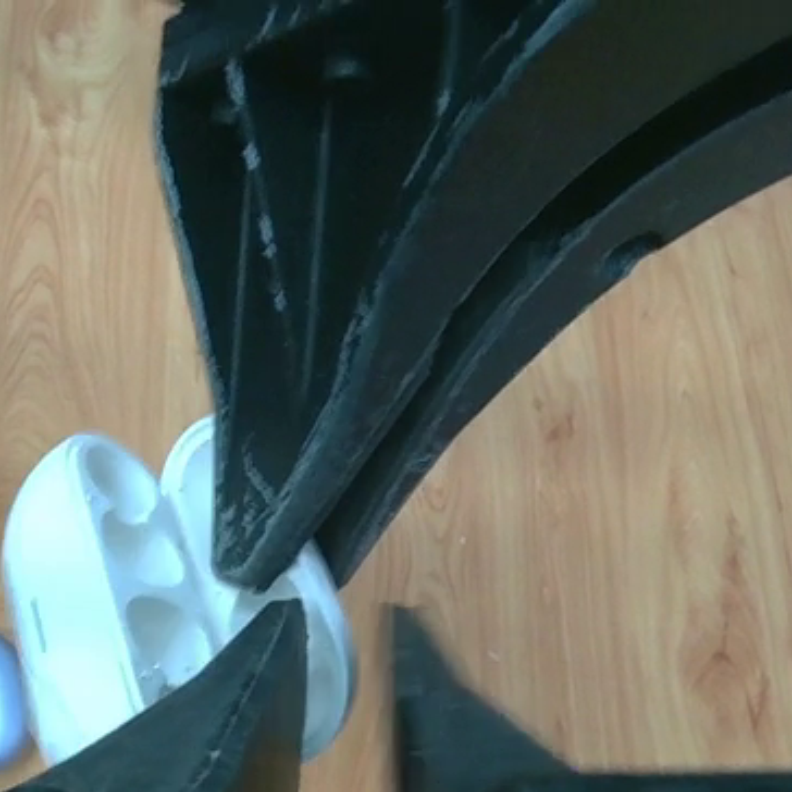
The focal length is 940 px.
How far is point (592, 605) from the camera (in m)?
0.519
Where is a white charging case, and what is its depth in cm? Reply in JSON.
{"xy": [127, 614], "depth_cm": 14.3}
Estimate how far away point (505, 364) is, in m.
0.132
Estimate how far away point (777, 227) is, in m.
0.668
